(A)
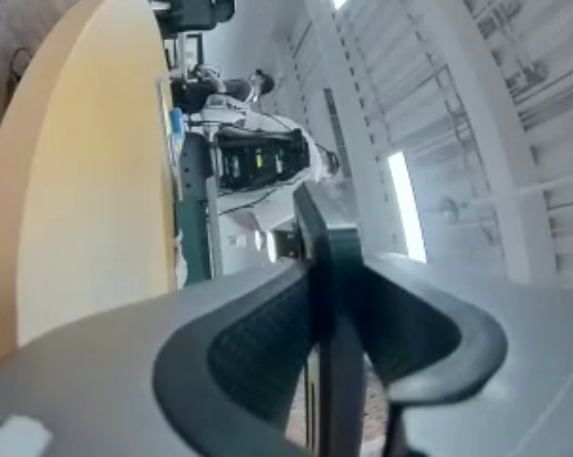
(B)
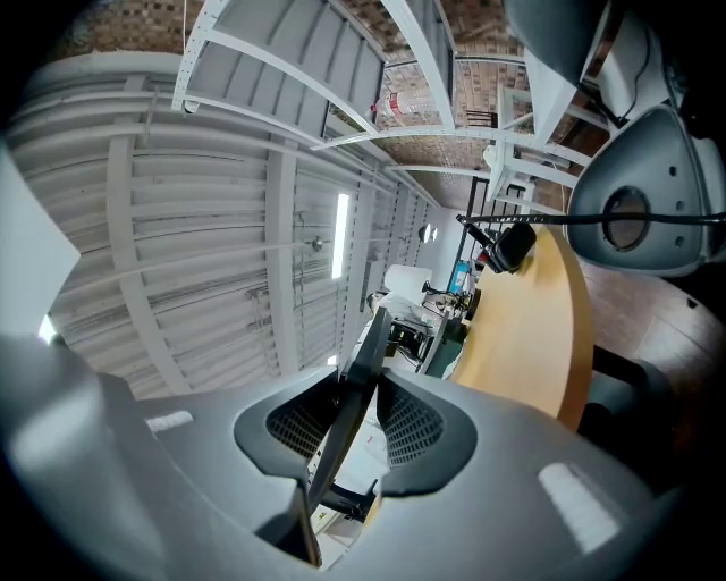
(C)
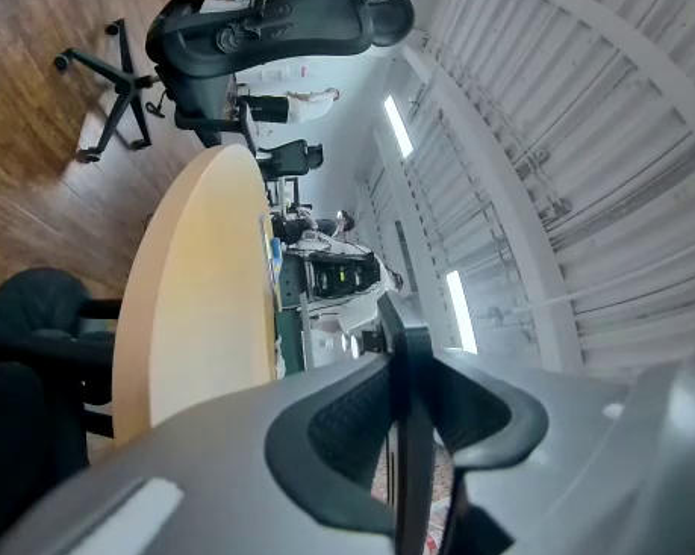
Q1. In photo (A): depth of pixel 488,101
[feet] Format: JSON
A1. {"estimate_ft": 5.6}

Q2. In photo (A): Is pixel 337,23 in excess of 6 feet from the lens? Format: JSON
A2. {"estimate": true}

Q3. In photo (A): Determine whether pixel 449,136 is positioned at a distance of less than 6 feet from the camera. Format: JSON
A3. {"estimate": false}

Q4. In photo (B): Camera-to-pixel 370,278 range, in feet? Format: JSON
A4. {"estimate_ft": 14.1}

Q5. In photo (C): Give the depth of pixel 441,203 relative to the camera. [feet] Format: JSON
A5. {"estimate_ft": 10.7}

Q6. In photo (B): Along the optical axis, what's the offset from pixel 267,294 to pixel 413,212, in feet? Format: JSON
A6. {"estimate_ft": 7.4}

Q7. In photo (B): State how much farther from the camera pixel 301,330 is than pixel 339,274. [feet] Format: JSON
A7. {"estimate_ft": 1.9}

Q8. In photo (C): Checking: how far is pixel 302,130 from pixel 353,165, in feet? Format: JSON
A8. {"estimate_ft": 4.8}

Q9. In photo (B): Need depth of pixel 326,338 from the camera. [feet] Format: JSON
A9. {"estimate_ft": 13.2}

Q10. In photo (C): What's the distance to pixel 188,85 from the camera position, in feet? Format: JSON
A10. {"estimate_ft": 1.6}

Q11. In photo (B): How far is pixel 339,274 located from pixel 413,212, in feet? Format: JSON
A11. {"estimate_ft": 10.9}

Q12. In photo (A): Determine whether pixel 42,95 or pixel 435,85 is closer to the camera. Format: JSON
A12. {"estimate": "pixel 42,95"}

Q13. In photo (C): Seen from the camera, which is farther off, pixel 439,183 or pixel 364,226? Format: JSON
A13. {"estimate": "pixel 364,226"}

